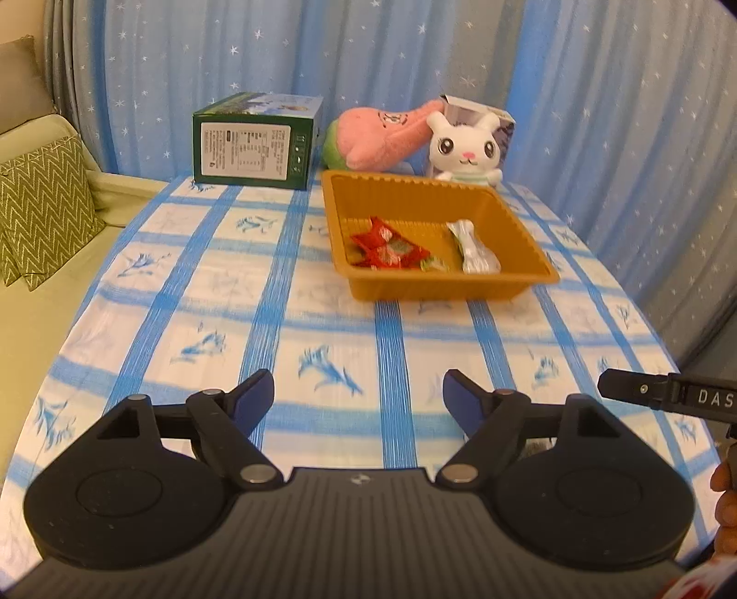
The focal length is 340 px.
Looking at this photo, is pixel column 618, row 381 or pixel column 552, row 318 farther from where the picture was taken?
Pixel column 552, row 318.
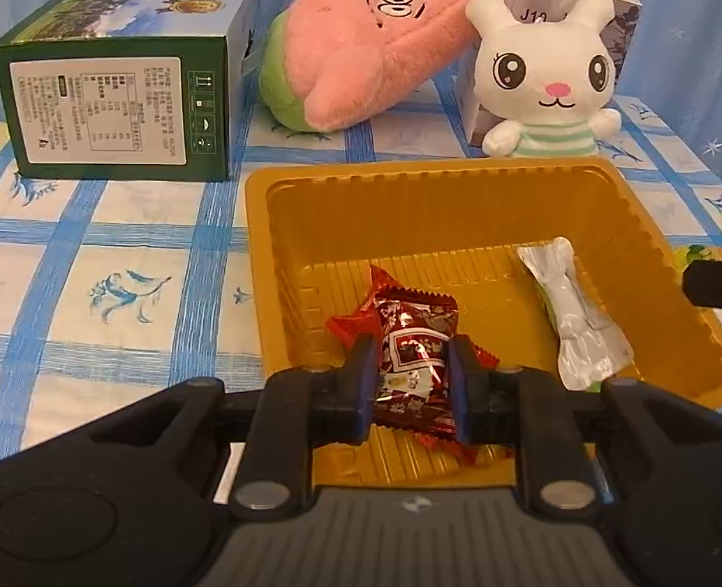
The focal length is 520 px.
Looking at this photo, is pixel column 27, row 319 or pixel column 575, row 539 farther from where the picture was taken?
Pixel column 27, row 319.
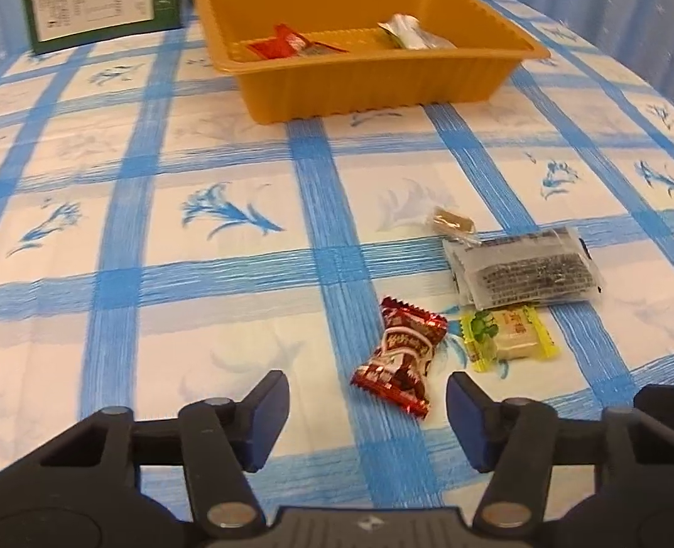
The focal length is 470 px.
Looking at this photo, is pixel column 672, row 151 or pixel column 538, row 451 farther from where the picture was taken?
Pixel column 672, row 151.
